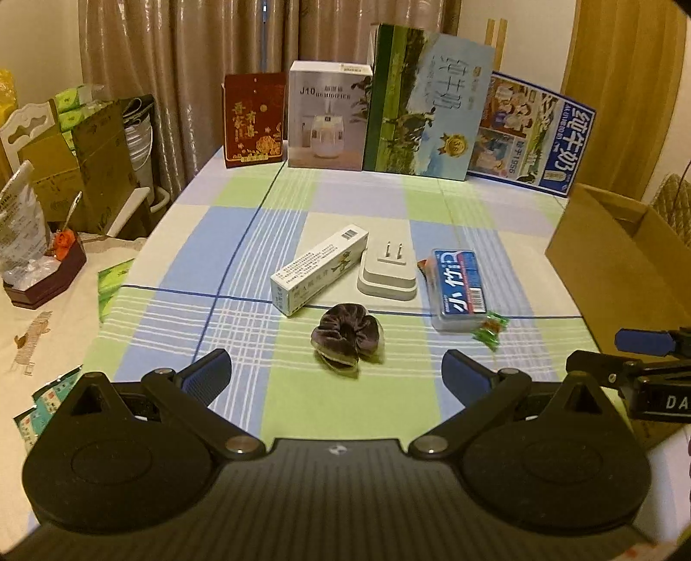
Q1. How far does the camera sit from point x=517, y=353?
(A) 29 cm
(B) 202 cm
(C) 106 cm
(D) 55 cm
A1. (A) 29 cm

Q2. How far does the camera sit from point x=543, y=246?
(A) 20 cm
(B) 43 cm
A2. (B) 43 cm

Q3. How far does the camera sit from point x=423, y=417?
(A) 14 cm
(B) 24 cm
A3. (B) 24 cm

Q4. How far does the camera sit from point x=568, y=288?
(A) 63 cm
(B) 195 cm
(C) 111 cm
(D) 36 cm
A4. (D) 36 cm

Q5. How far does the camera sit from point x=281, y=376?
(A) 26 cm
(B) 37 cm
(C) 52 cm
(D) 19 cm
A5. (A) 26 cm

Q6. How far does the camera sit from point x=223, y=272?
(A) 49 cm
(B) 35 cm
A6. (B) 35 cm

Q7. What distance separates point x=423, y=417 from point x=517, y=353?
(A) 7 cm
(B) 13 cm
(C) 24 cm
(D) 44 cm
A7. (B) 13 cm

